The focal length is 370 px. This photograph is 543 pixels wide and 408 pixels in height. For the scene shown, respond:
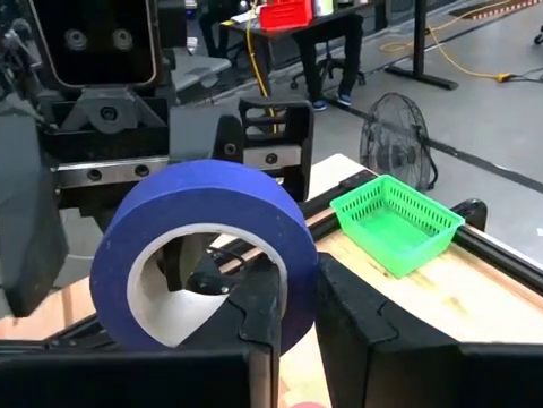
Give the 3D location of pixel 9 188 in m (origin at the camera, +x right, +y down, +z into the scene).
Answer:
(-0.085, -0.005, 0.116)

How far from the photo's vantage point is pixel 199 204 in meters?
0.087

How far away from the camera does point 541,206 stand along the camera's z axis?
170.5 centimetres

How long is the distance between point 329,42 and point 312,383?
3.390m

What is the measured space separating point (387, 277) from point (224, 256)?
24.4 centimetres

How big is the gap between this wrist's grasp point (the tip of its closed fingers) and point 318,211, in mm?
516

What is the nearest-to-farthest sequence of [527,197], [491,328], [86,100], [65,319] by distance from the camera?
1. [86,100]
2. [491,328]
3. [65,319]
4. [527,197]

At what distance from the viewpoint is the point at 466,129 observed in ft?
7.713

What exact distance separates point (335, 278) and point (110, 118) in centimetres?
12.4

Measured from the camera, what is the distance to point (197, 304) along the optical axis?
0.373 ft

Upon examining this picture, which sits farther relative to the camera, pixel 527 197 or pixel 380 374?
pixel 527 197

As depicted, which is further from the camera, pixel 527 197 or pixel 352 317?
pixel 527 197

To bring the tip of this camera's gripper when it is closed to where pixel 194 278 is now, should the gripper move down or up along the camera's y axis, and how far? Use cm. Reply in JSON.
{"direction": "down", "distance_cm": 8.4}

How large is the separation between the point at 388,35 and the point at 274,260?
4658 millimetres

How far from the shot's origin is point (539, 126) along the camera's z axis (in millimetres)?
2224

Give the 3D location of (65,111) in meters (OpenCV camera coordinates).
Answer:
(-0.089, -0.040, 0.156)

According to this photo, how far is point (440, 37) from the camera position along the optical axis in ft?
12.506

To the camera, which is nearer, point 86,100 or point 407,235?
point 86,100

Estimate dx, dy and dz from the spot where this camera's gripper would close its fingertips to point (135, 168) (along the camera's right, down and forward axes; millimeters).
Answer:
(-68, -34, 50)

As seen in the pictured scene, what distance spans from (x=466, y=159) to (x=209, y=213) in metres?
2.334

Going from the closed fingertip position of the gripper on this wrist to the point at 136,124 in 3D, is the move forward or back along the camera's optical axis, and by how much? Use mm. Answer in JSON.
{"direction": "forward", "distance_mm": 50}

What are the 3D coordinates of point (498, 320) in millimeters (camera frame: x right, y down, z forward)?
(263, 135, 426)

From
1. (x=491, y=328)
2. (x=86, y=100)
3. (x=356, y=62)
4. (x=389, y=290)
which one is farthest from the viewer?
(x=356, y=62)

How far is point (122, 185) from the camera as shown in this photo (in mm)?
165

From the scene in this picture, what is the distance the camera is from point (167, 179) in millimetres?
93

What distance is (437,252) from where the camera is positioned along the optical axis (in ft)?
1.646

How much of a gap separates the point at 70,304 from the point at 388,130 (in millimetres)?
1437
